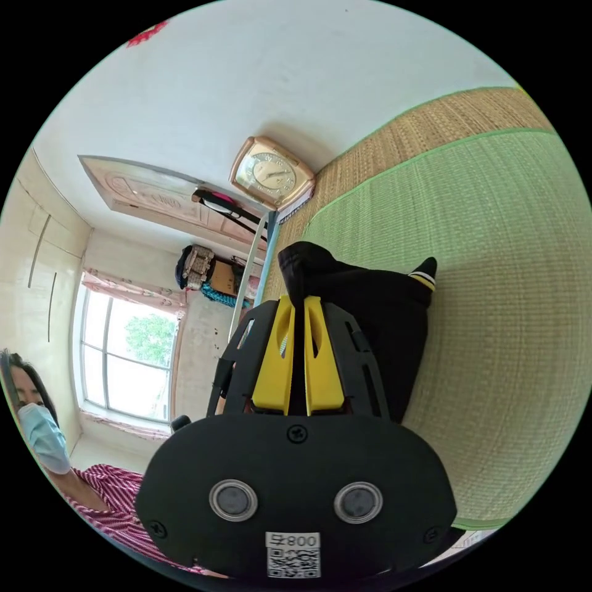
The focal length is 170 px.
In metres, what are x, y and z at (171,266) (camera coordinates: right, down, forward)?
(-2.340, -0.632, 2.635)

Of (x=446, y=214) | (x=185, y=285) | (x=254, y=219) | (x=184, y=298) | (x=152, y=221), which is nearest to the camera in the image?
(x=446, y=214)

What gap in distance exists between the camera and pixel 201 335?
2954 mm

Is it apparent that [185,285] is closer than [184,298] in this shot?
Yes

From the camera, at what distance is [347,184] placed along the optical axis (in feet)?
1.898

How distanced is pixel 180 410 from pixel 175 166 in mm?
3976

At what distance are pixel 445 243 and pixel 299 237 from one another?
64.7 cm

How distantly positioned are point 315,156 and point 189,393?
13.029ft

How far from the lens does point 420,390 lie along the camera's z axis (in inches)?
9.88

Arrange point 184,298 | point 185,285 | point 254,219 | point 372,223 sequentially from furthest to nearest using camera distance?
1. point 184,298
2. point 185,285
3. point 254,219
4. point 372,223

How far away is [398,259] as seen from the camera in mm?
364

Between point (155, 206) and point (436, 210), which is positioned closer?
point (436, 210)

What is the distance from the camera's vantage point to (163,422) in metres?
2.506

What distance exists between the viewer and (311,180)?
29.89 inches

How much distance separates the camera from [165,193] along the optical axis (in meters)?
1.109

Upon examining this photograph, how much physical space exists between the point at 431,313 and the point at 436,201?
25.9 centimetres

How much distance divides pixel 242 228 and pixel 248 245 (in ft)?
1.713

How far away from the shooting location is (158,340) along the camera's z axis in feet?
8.760

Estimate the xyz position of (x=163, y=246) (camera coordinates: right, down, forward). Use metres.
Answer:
(-2.383, -0.960, 2.404)

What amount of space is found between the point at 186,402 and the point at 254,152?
401.6cm

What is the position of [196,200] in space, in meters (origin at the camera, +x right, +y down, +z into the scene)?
(-0.775, -0.759, 1.045)

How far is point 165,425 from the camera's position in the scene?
2.495 m

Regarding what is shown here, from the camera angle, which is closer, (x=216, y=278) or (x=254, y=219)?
(x=254, y=219)
